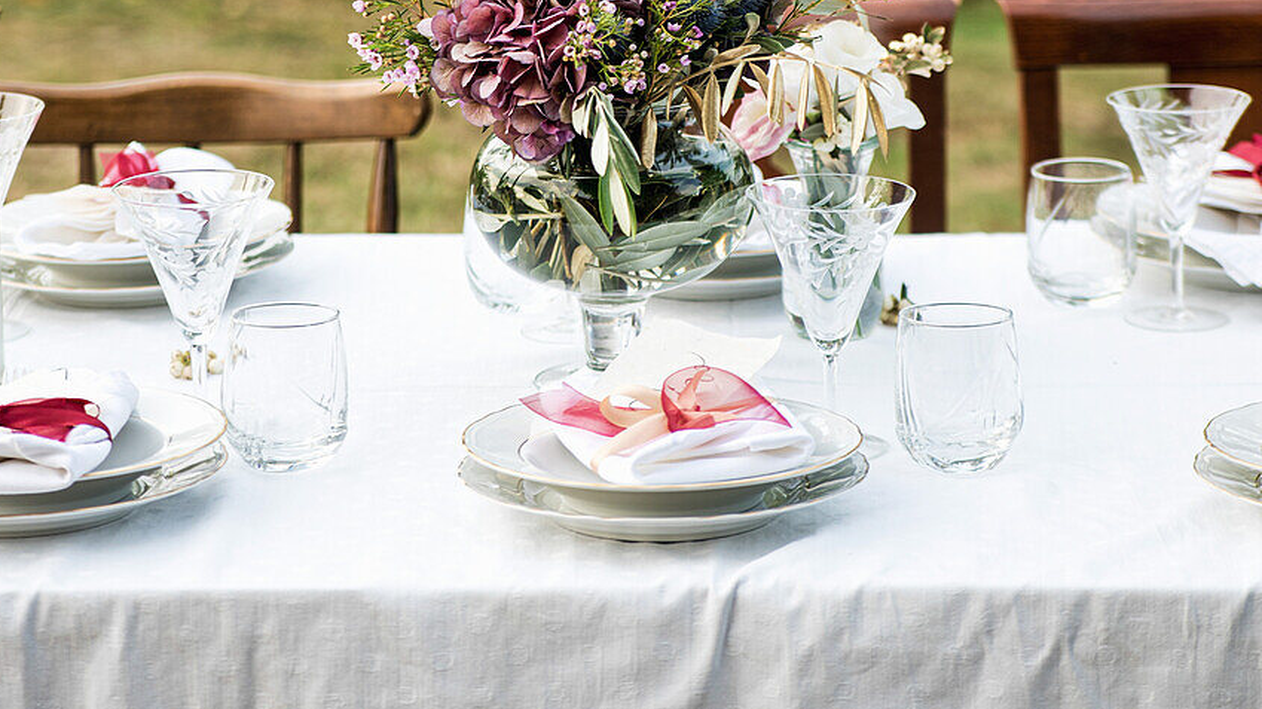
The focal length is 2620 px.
The camera's distance to the place setting at (115, 235) comes out to 2.3 metres.
The estimate for the length of the stacked plate at (654, 506) is 0.3 metres.
The gold rimmed plate at (674, 522) lies at roughly 1.7 metres from the camera.
